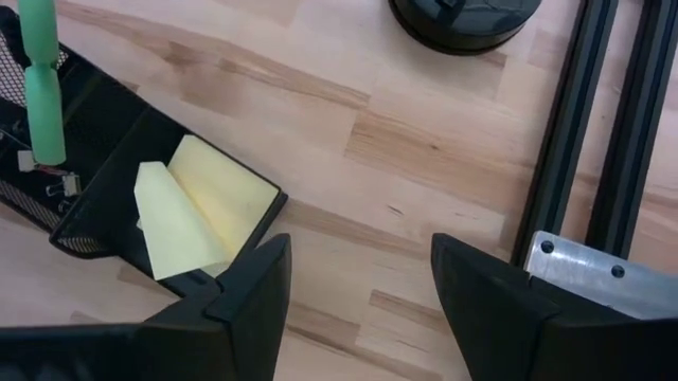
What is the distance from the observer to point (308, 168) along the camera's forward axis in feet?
0.894

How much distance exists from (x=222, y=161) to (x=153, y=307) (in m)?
0.121

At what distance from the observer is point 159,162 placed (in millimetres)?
233

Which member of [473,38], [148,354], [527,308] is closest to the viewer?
[148,354]

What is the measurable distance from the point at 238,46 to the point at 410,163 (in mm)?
170

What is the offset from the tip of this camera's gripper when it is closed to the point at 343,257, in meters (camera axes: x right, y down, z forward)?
(-0.006, 0.034, 0.156)

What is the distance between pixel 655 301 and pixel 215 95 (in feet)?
1.194

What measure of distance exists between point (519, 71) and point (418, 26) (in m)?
0.095

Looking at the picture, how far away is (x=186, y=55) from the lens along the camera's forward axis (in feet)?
0.916

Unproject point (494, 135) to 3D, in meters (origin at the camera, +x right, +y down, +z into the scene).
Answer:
(0.129, -0.043, 0.283)

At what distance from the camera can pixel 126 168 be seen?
8.91 inches

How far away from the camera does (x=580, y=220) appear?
0.275 metres

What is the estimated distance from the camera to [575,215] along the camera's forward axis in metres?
0.275

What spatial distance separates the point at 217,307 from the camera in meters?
0.061

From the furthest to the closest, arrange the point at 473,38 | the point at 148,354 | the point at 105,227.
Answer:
the point at 473,38 > the point at 105,227 > the point at 148,354

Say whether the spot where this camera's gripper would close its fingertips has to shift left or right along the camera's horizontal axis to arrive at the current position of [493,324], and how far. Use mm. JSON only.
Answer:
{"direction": "right", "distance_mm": 23}

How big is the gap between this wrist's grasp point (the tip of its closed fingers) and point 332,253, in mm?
159

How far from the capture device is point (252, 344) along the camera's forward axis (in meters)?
0.067

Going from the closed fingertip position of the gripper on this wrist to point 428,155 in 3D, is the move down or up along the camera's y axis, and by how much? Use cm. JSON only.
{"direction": "up", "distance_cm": 4.6}

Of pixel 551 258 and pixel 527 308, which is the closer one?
pixel 527 308

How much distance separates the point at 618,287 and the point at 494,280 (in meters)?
0.249

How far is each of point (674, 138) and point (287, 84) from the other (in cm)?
32.4

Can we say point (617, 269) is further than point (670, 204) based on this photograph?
No

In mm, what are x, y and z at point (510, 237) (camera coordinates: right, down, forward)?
(137, 39, 273)

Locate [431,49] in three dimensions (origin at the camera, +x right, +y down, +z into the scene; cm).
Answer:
(7.9, -11.7, 28.9)

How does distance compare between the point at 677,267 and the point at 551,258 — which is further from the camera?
the point at 677,267

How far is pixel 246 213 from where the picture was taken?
0.786ft
